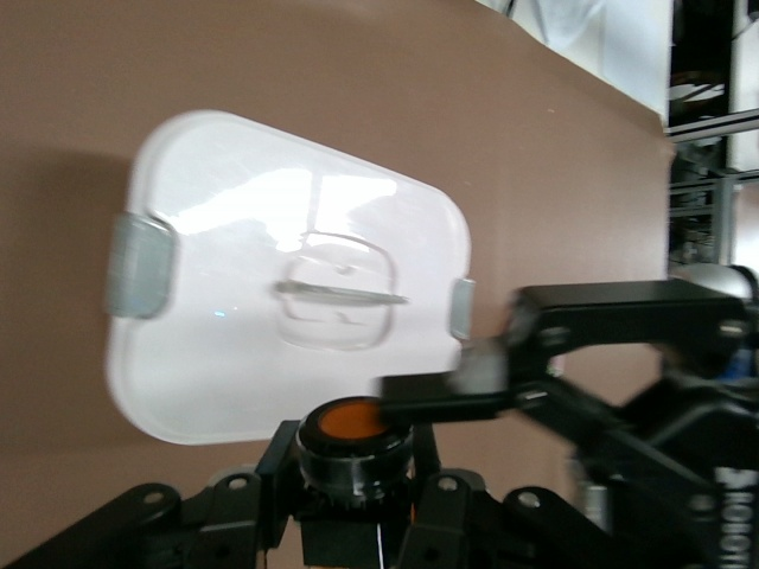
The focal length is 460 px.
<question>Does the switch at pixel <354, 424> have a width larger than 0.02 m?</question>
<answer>Yes.</answer>
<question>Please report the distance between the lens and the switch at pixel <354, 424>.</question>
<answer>0.131 m.</answer>
